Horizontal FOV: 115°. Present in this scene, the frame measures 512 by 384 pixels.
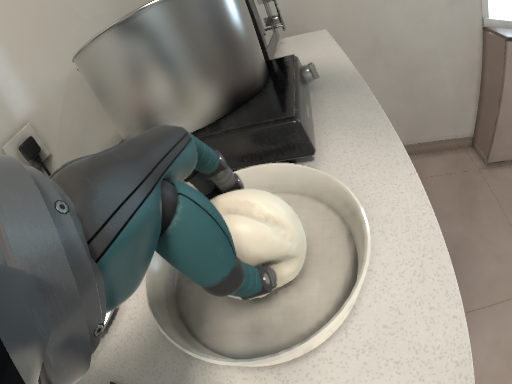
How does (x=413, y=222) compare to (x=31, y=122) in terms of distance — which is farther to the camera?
(x=31, y=122)

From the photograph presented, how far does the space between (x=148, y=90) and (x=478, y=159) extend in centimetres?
177.6

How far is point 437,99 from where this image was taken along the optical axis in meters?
1.12

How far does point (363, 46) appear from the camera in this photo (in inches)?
40.54

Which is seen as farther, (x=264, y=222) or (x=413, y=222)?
(x=413, y=222)

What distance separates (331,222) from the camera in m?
0.22

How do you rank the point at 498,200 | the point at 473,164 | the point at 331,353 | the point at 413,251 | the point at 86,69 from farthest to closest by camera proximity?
the point at 473,164
the point at 498,200
the point at 86,69
the point at 413,251
the point at 331,353

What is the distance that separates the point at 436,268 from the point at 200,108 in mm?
297

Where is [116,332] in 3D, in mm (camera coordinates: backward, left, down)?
(-208, 144, 145)

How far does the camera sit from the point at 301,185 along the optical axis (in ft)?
0.81

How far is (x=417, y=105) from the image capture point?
1.18 metres

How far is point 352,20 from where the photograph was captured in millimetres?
950

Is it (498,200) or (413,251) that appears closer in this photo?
(413,251)

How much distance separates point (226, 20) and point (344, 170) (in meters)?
0.23

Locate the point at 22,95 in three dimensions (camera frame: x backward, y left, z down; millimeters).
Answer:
(-341, 479, -198)

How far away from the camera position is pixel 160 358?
0.18m

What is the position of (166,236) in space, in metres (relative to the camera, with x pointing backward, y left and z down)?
(-0.085, 0.031, 0.016)

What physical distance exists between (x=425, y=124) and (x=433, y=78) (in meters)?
0.29

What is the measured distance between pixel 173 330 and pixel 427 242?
21.4 centimetres

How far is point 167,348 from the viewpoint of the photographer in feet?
0.61

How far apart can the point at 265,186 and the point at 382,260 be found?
0.14 m

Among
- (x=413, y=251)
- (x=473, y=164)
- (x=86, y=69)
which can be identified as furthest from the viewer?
(x=473, y=164)

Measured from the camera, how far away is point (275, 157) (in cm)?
30.1
